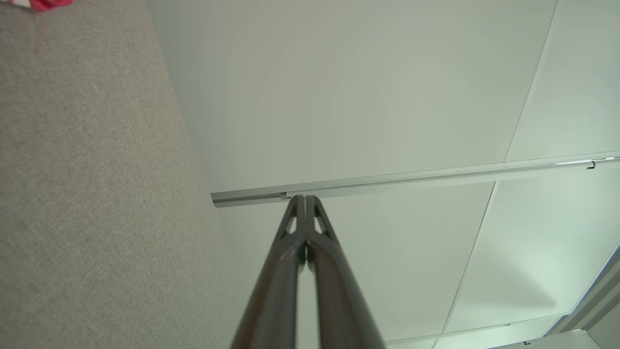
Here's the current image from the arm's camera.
Prompt: Say whether point [526, 234] is located less than 50 cm from the camera that shot this. Yes or no?
Response: No

Prompt: Point [118, 196] is how far from point [382, 270]? Answer in cm.
Response: Around 101.8 cm

Prompt: Going by depth from the camera, is point [529, 85] the nearer one relative to point [69, 204]? Yes or no?
Response: No

Prompt: Let me know the depth of point [382, 270]. Answer in cm.
Response: Around 102.4 cm

Prompt: How far is point [69, 204] from point [526, 234]? Answer in cm.
Response: Around 142.4 cm

